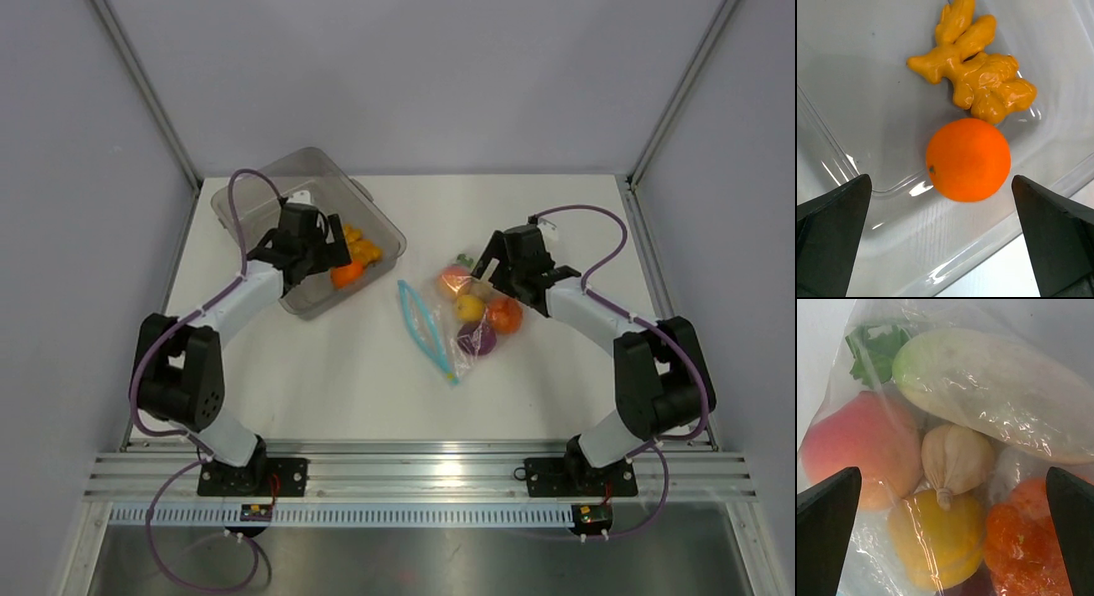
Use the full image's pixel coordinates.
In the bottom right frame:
L/R offset to the yellow fruit at (936,539) (cm; positive means right) = -0.9
distance from fingertips to the garlic bulb at (957,456) (cm) = 4.2
